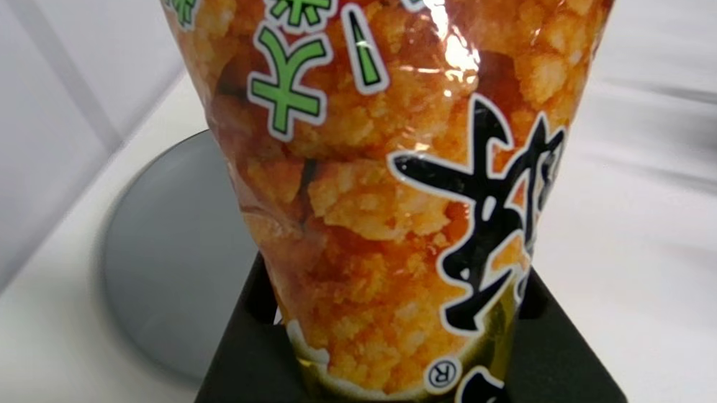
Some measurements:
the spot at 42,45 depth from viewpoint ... 34.1 cm
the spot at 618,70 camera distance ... 45.6 cm
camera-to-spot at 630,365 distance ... 30.0 cm
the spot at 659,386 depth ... 29.2 cm
